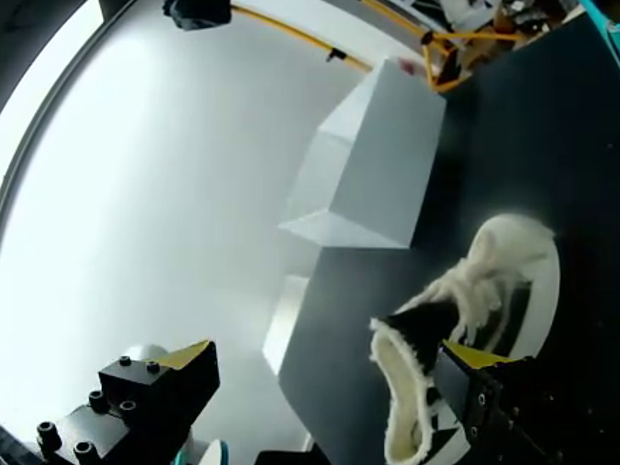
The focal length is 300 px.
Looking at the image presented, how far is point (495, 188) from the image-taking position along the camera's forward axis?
303 mm

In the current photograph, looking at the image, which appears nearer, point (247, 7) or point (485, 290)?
point (485, 290)

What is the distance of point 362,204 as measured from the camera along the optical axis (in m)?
0.412

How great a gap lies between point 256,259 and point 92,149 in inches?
46.79

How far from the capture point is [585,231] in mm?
173

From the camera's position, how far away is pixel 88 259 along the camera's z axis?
131.3 centimetres

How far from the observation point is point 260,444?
57.21 inches

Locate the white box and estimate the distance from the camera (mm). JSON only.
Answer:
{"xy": [365, 168], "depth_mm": 414}

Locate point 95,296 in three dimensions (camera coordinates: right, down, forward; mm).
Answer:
(-1190, 334, 1309)

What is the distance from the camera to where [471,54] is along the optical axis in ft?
5.072

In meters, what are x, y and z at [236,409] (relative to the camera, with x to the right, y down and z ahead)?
(-0.434, 0.995, 1.452)

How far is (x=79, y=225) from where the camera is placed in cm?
130.9

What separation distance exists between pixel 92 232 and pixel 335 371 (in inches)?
60.18

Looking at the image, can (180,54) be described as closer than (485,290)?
No

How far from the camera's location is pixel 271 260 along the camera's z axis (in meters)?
1.613

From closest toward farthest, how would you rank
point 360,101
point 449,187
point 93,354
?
1. point 449,187
2. point 360,101
3. point 93,354

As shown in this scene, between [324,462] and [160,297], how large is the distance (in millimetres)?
1243

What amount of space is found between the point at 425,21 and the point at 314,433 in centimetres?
253.4

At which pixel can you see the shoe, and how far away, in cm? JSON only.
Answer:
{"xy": [418, 322], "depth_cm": 19.3}
